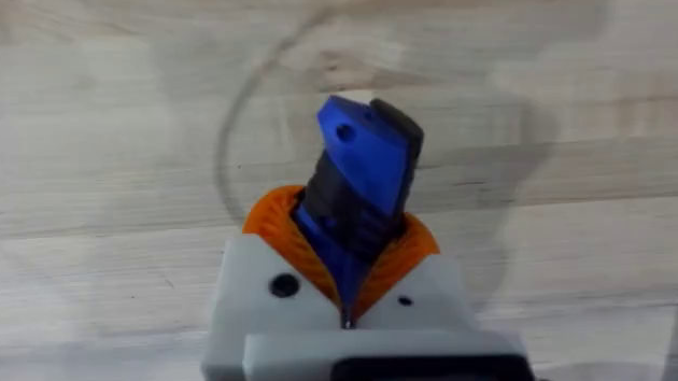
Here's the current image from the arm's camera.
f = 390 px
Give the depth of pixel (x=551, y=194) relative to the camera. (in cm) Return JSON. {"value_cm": 28.6}
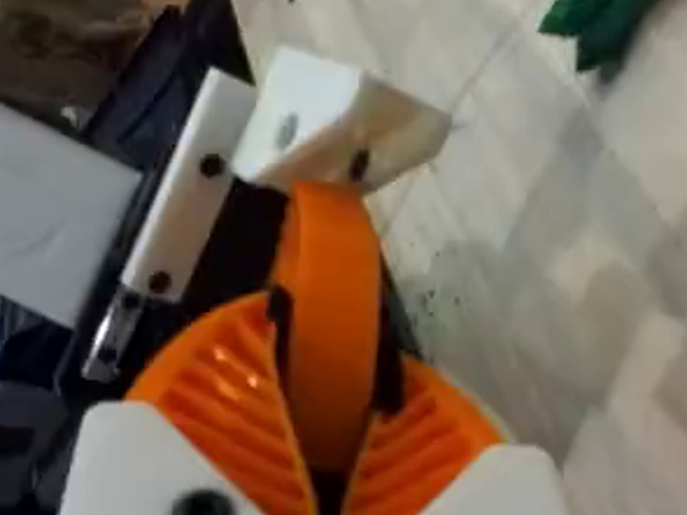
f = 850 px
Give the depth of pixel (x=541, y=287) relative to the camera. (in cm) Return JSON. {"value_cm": 39.0}
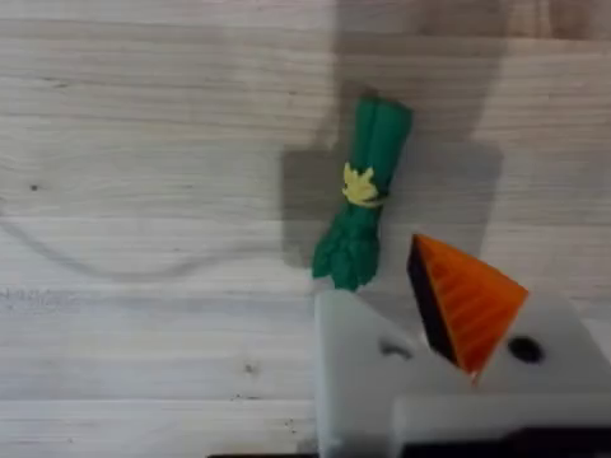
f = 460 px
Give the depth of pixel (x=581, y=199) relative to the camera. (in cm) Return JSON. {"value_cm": 24.0}
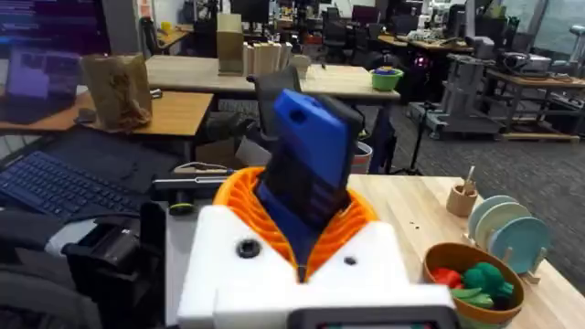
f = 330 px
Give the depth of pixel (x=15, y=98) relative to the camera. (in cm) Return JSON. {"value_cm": 161.6}
